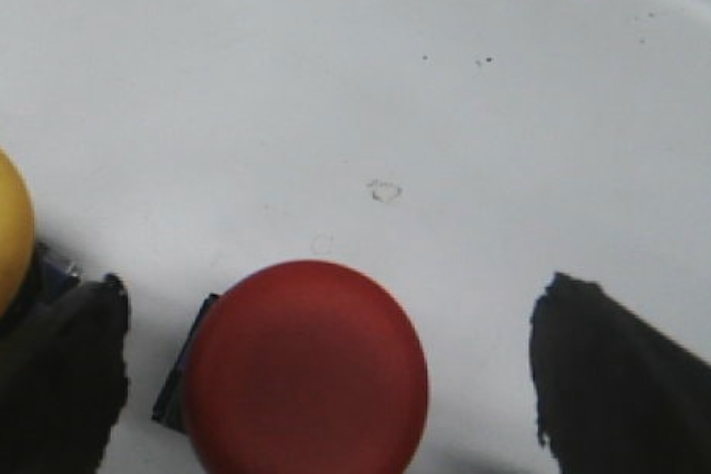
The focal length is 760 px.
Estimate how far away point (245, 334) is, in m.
0.118
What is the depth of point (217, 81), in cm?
20.8
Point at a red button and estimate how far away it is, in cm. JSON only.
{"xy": [306, 392], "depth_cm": 11.7}
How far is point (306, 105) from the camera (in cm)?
21.2
